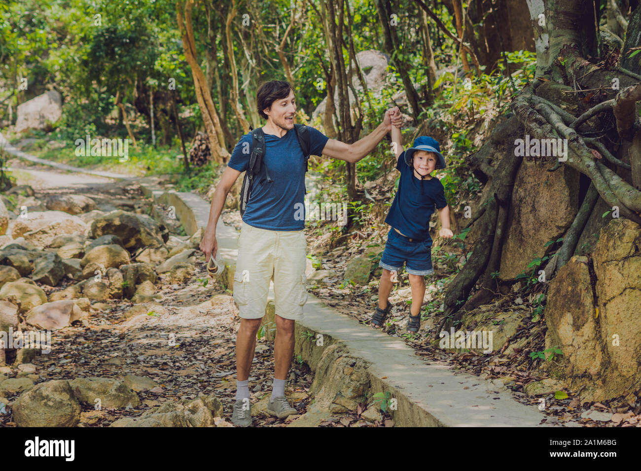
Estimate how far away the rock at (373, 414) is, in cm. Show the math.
Edge pixels: (360, 415), (381, 415)
Actual size ≈ 14.4 cm
Size in the image = 381 - 360 = 21 px
Focal length ≈ 580 px
Depth = focal length × actual size / size in the image = 580 × 14.4 / 21 = 397.7 cm
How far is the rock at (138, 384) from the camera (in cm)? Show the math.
Edge pixels: (123, 380), (157, 385)
Actual size ≈ 31.3 cm
Size in the image = √((157 - 123)² + (385 - 380)²) = 34 px
Depth = focal length × actual size / size in the image = 580 × 31.3 / 34 = 533.9 cm
